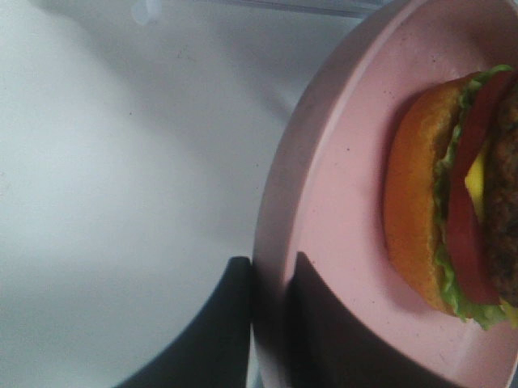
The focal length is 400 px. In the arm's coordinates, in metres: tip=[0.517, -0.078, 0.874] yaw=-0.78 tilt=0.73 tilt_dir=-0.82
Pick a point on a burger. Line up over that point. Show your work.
Burger: at (441, 218)
Spot straight below the gripper: (94, 172)
Gap right in the image ≈ 0.067 m
Gap up in the image ≈ 0.007 m (measured parallel to the ground, though from here the point appears below the landing spot)
Image right, in the arm's axes = (cos(yaw), sin(yaw)) = (cos(-0.78), sin(-0.78)) = (0.711, -0.703)
Image up, in the arm's axes = (-sin(yaw), cos(yaw)) = (0.703, 0.711)
Move = gap right * image right + gap up * image up = 0.067 * (0.711, -0.703) + 0.007 * (0.703, 0.711) = (0.053, -0.042) m
Target = tip + move = (0.517, -0.078) + (0.053, -0.042) = (0.570, -0.120) m
Length of the move = sqrt(0.053^2 + (-0.042)^2) = 0.068 m
Lined up before moving (within 0.02 m)? 0.068 >= 0.02, so no
